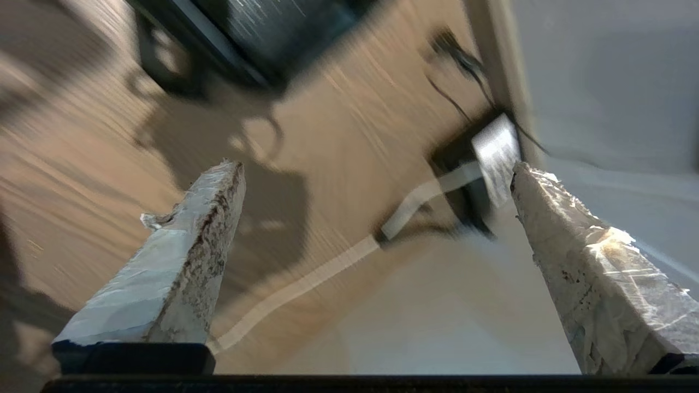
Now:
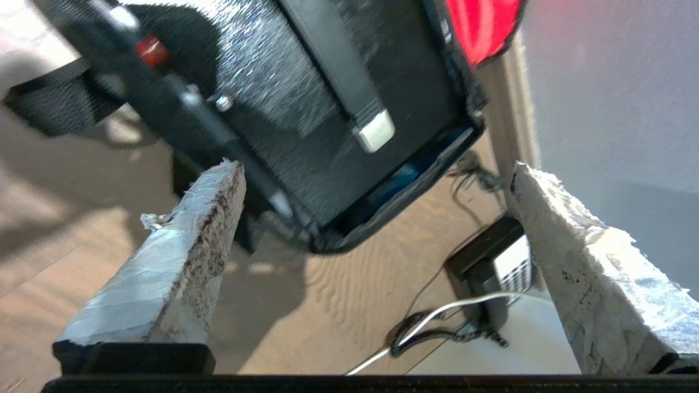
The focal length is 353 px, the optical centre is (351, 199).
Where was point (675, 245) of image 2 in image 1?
[642, 101]
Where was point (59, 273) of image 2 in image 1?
[52, 146]
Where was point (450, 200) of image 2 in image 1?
[430, 87]
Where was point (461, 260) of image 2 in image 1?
[444, 153]
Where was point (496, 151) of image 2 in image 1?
[475, 31]
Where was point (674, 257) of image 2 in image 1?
[642, 116]
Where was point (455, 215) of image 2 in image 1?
[436, 104]
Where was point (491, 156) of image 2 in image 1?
[470, 38]
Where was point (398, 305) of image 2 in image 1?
[383, 198]
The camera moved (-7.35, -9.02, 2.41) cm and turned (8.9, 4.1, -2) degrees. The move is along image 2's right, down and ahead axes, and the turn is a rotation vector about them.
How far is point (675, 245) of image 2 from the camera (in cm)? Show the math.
Same point in image 1: (642, 101)
Lens distortion: small
Without the rotation = (642, 101) rotated by (-8.9, -4.1, 2) degrees = (597, 170)
Shift in x = 597 − 675 = -78 px
Pixels from centre = 597 − 351 = 246 px
Depth = (focal length × move right − pixels from centre × move ahead) / shift = (353 × (-7.35) − 246 × 2.41) / (-78) = (-2594.55 − 592.86) / (-78) = -3187.41 / (-78) = 40.9 cm
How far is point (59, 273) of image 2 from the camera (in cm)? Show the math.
Same point in image 1: (52, 146)
Lens distortion: small
Without the rotation = (52, 146) rotated by (-8.9, -4.1, 2) degrees = (12, 188)
Shift in y = 188 − 273 = -85 px
Pixels from centre = 188 − 199 = -11 px
Depth = (focal length × move down − pixels from centre × move ahead) / shift = (353 × (-9.02) − (-11) × 2.41) / (-85) = (-3184.06 − (-26.51)) / (-85) = -3157.55 / (-85) = 37.1 cm
